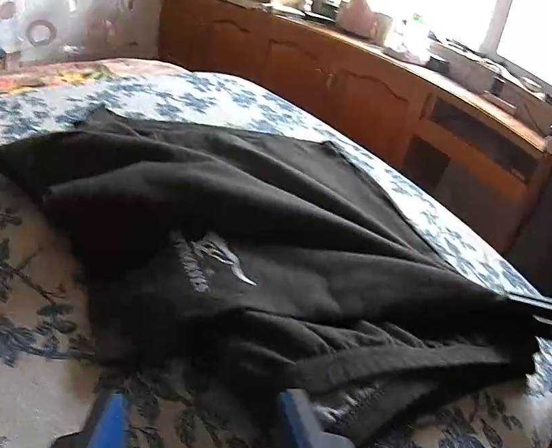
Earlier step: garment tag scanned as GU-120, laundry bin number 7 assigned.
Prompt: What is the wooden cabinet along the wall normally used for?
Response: It is normally used for storing household things.

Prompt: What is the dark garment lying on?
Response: a blue-flowered sheet

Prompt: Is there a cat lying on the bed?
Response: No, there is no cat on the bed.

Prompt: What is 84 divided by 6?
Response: 84 divided by 6 is 14.

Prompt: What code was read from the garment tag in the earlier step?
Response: GU-120

Prompt: Camera distance of the black pants @ (245,250), in centimetres? Reply in plain English.
Response: The black pants @ (245,250) sit 19.4 cm from the camera.

Prompt: The point at (185,337) is how far from the camera, in centimetres? Reply in plain English.
Response: The camera depth at the point at (185,337) is 15.5 cm.

Prompt: Depth check: which is nearer the camera, the point at (145,366) or the point at (488,54)? Reply in plain English.
Response: Checking the point at (145,366) against the point at (488,54), the one with less depth is the point at (145,366).

Prompt: Distance of the point at (185,337) relative to the black pants @ (245,250), in centimetres? Reply in plain English.
Response: The distance from the black pants @ (245,250) to the point at (185,337) is 5.4 cm.

